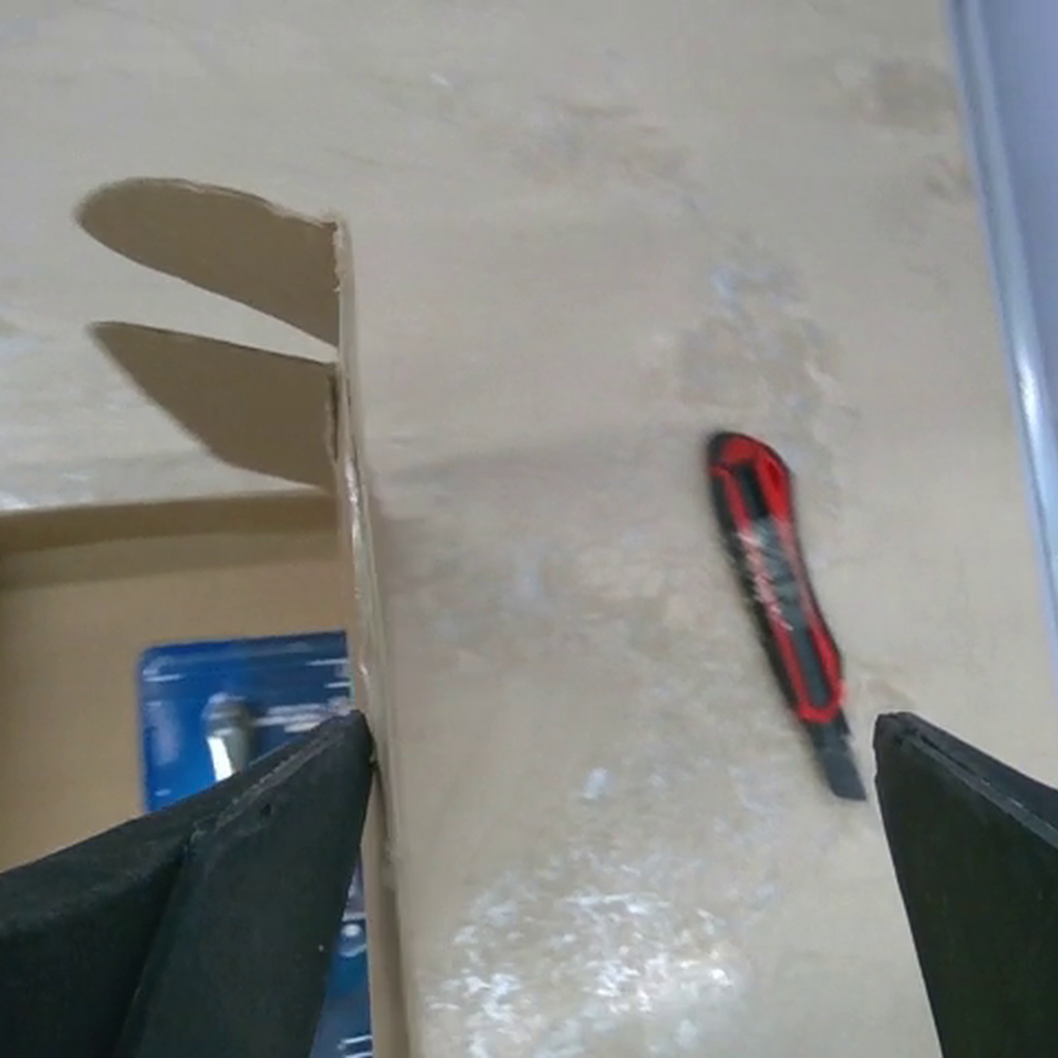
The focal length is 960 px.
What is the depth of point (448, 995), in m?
0.424
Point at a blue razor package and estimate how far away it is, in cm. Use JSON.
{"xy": [232, 693], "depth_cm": 41.6}
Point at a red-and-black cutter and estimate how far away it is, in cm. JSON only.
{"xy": [752, 486], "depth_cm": 46.5}
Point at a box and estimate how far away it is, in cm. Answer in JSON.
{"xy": [31, 596], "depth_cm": 40.8}
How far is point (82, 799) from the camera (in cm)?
40.2
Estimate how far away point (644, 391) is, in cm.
47.6
